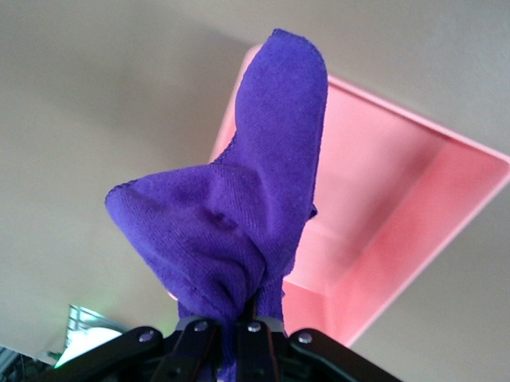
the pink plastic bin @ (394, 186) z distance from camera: 38.1 cm
